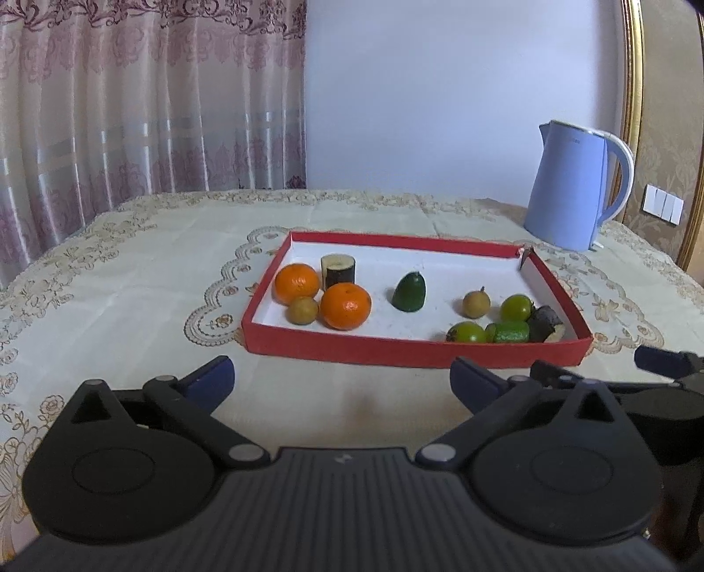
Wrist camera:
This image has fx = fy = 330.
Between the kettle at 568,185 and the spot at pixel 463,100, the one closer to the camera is the kettle at 568,185.
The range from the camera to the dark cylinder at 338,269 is 32.6 cm.
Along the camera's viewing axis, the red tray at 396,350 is 24.5 cm out.
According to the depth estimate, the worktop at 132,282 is 35.3 cm from the camera.
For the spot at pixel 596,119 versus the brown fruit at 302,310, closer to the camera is the brown fruit at 302,310.
